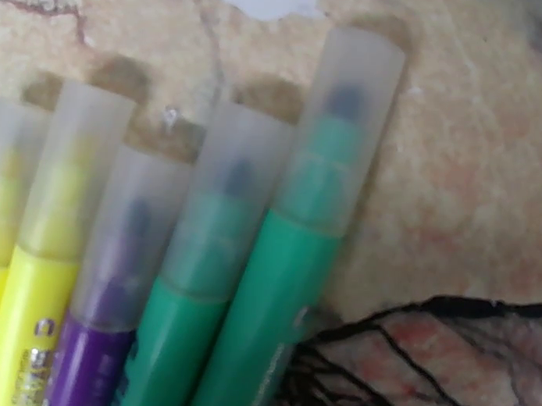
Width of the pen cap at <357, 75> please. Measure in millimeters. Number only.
15
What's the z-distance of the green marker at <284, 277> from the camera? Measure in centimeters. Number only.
9.1
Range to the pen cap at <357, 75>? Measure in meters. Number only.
0.094
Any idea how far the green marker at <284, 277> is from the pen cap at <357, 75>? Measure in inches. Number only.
1.6
